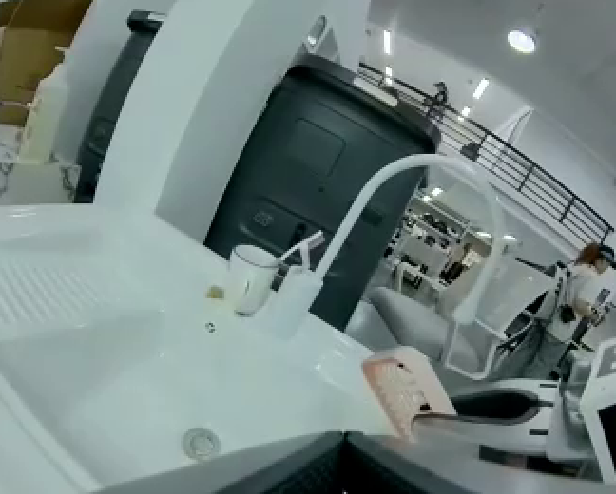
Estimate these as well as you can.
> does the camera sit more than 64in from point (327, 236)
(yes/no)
No.
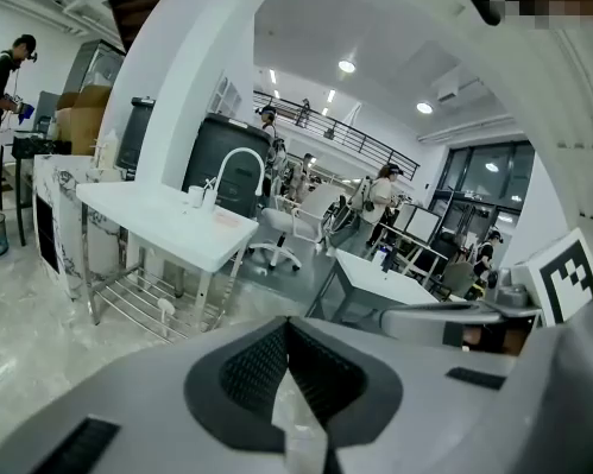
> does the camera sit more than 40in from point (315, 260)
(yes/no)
Yes.
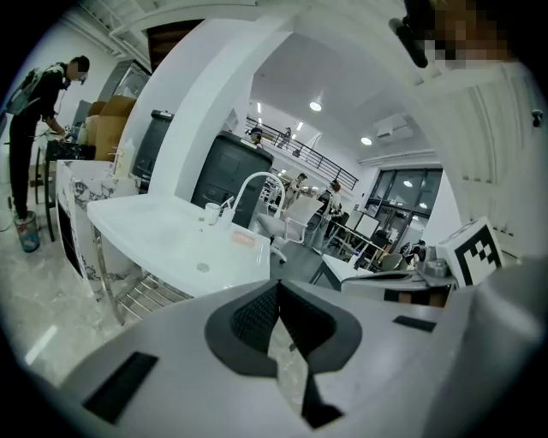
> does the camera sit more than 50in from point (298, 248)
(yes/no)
Yes.
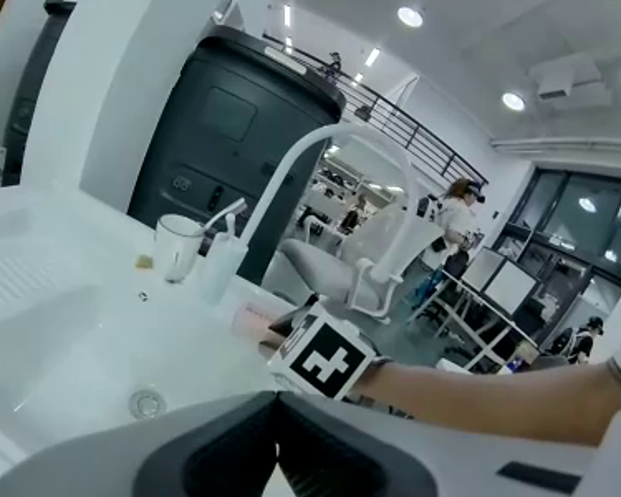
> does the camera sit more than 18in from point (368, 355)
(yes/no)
No.
